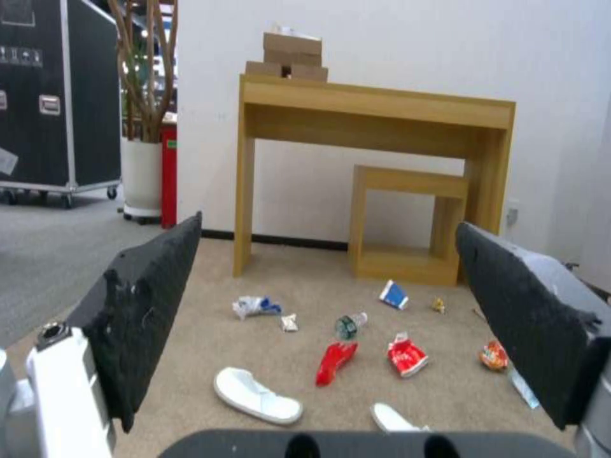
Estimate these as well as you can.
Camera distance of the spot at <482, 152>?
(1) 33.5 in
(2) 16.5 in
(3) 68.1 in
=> 3
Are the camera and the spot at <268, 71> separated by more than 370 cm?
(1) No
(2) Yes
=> 1
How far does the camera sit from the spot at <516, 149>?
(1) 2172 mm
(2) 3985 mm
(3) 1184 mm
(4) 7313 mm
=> 1
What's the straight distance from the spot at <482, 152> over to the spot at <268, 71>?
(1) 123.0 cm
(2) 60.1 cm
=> 1
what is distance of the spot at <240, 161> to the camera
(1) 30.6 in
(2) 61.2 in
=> 2
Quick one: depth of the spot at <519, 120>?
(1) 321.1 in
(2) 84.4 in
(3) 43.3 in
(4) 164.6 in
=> 2
